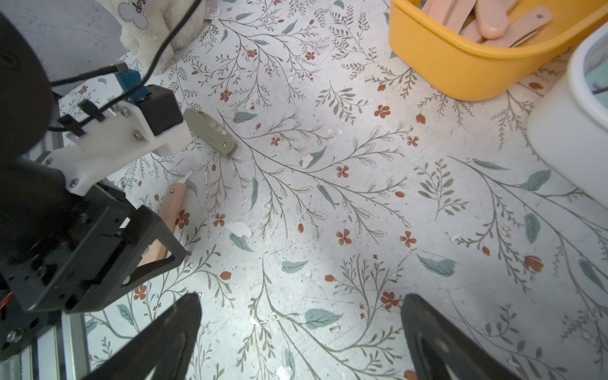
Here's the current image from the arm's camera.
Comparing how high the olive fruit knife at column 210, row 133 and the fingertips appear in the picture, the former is higher.
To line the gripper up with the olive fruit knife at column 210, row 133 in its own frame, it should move 11.6 centimetres left and 2.4 centimetres up.
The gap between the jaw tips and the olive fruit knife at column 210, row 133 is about 23.5 centimetres.
